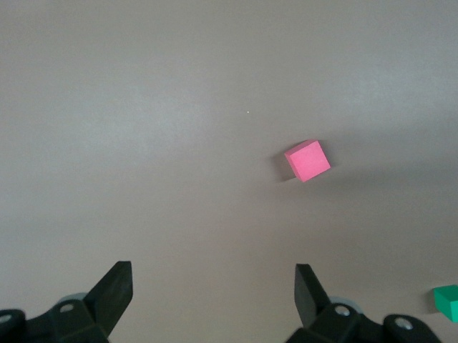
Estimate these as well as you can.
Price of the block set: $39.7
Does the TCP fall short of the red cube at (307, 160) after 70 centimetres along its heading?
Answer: no
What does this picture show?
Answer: A pink cube rests on a plain grey surface, with a green block partly in view at the right edge and two black gripper fingers at the bottom.
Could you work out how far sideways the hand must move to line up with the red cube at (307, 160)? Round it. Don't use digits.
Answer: fifteen centimetres to the right
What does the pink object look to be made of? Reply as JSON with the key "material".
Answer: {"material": "painted wood or plastic"}
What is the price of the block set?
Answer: The block set costs $39.7.
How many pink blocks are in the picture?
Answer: There is one pink block.
